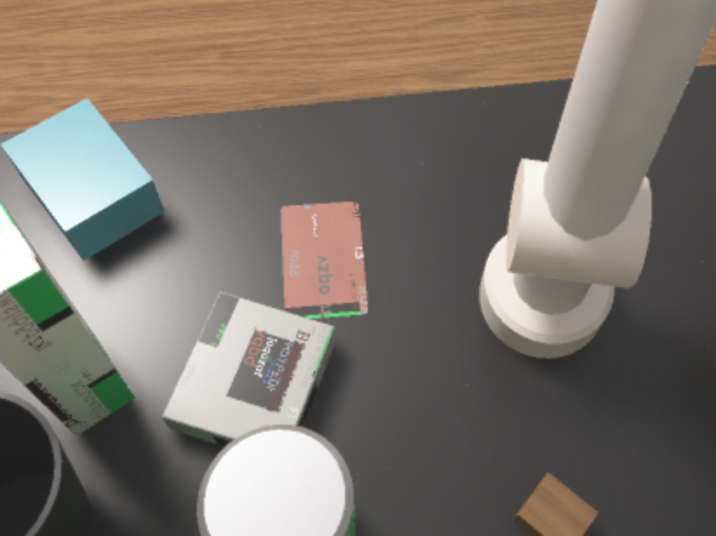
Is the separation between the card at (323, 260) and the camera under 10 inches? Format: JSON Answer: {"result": false}
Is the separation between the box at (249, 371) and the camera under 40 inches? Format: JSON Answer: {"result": true}
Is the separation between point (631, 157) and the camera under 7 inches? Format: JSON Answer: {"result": false}
